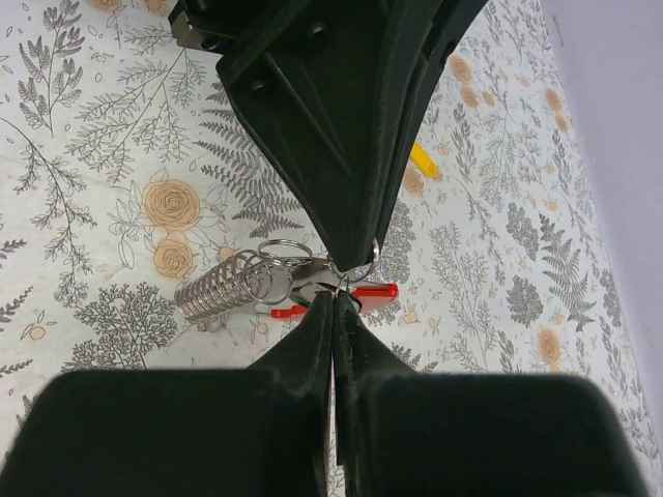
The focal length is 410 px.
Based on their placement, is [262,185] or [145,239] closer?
[145,239]

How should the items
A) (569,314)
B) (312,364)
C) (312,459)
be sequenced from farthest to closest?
(569,314) → (312,364) → (312,459)

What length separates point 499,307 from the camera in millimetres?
437

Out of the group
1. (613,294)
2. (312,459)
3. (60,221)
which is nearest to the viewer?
(312,459)

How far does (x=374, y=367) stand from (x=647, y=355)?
2.118ft

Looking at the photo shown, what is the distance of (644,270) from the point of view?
56.0cm

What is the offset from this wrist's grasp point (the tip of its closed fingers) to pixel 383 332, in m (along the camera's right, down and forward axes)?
(0.043, 0.051, 0.206)

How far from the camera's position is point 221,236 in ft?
1.00

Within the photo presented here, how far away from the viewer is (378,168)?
5.18 inches

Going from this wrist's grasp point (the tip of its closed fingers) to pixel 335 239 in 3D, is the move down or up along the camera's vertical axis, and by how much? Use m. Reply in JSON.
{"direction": "up", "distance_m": 0.023}

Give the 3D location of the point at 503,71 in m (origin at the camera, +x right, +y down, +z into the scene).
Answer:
(0.237, -0.255, 0.564)

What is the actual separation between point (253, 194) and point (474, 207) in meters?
0.26

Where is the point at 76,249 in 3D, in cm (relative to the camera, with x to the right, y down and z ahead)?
(-16.5, -0.3, 25.6)

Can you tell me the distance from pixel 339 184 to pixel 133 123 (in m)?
0.23

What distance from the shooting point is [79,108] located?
0.28 metres

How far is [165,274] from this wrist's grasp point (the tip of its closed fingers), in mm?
174

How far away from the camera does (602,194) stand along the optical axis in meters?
0.61

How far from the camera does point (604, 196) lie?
1.994ft

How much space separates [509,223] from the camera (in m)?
0.48

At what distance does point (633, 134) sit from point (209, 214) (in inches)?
23.87

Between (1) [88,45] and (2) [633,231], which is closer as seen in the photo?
(1) [88,45]

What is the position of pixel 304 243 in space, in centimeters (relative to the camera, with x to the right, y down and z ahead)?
(-2.6, -0.8, 33.9)

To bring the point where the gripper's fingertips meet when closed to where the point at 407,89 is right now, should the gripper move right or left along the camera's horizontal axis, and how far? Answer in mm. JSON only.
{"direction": "right", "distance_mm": 24}

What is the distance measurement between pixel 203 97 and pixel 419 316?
26.7cm

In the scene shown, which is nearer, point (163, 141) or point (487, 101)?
point (163, 141)

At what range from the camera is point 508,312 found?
0.44 metres

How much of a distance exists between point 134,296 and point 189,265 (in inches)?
1.63
